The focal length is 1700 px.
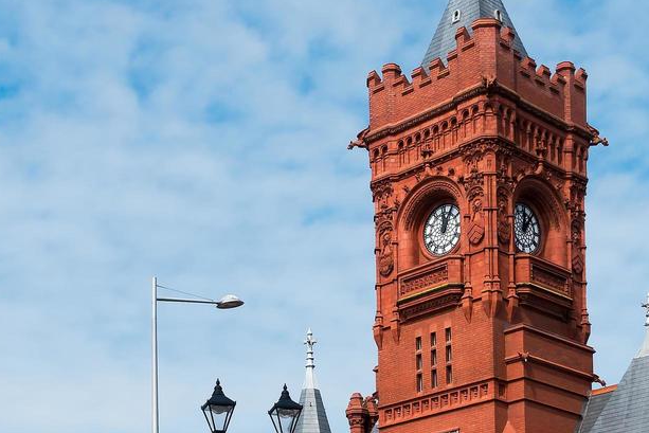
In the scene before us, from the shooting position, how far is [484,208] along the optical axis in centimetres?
6392

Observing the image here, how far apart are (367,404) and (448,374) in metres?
13.4

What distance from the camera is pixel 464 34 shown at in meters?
66.5

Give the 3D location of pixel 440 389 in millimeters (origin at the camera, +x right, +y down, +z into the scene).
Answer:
(4411, 6532, 64099)

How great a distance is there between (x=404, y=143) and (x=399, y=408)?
1055 cm

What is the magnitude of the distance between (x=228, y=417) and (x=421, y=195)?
1589 inches

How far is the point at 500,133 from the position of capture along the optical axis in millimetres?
64645

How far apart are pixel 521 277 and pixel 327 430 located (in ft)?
41.9

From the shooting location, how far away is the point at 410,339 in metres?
66.3

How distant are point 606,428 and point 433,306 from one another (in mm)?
8009

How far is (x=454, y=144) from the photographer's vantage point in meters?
65.5

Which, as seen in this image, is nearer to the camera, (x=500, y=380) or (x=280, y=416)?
(x=280, y=416)

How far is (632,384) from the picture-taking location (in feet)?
207

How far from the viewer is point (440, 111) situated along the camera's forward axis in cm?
6617

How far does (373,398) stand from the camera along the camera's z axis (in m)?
77.3

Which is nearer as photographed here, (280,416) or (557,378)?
(280,416)

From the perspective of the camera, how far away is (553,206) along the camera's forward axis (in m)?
67.4

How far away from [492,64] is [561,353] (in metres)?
11.3

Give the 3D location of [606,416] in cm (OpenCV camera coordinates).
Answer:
(1052, 747, 6322)

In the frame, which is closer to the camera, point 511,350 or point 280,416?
point 280,416

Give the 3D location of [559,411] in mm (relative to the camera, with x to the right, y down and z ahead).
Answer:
(8846, 7330, 63694)
